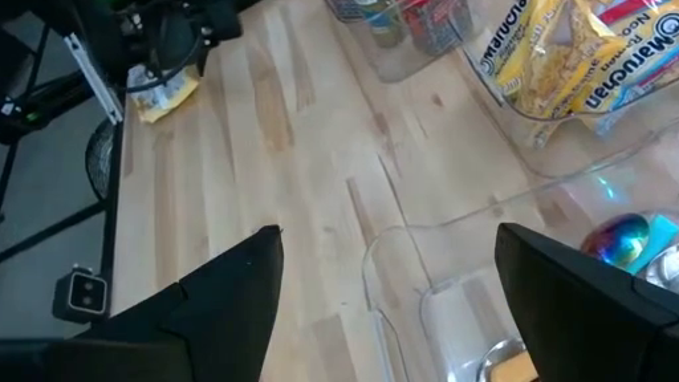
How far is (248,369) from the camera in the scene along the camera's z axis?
88mm

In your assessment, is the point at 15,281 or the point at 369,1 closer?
the point at 369,1

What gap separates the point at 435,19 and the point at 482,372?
34.4cm

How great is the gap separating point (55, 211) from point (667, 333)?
249.8 cm

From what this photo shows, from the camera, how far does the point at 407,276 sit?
0.394 m

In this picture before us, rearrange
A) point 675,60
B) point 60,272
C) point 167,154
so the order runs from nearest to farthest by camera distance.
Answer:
point 675,60
point 167,154
point 60,272

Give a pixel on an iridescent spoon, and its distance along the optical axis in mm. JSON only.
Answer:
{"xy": [626, 238], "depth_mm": 320}

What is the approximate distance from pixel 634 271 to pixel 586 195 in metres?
0.074

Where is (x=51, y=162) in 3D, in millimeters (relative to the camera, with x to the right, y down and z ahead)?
(-1546, -155, 2373)

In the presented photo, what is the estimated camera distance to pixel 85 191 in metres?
2.103

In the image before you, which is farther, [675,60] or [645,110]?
[645,110]

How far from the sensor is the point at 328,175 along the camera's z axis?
485 millimetres

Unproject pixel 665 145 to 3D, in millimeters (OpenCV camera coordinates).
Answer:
(278, -39, 352)

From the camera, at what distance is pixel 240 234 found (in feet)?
1.630

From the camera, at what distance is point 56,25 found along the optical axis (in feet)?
2.209

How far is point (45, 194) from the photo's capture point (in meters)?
2.241

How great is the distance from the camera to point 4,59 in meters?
2.990

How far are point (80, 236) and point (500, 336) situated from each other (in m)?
2.053
